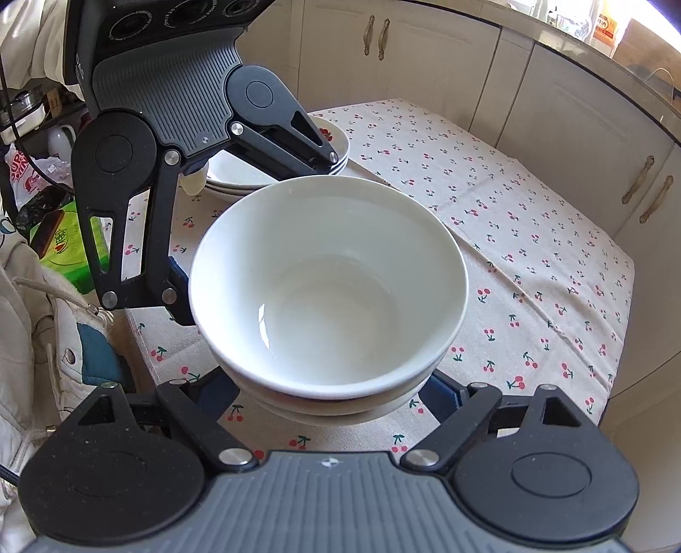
**Question:** Which is closer to the camera if you compare the point at 313,344 and the cherry-print tablecloth seen at 511,238?
**Answer:** Looks like the point at 313,344.

**Question:** what's the real distance the point at 313,344 to the point at 283,429
Round it.
**Answer:** Close to 0.08 meters.

**Question:** Determine whether the point at 283,429 is located at a distance greater than 0.4 meters from the camera. (Y/N)
**Answer:** N

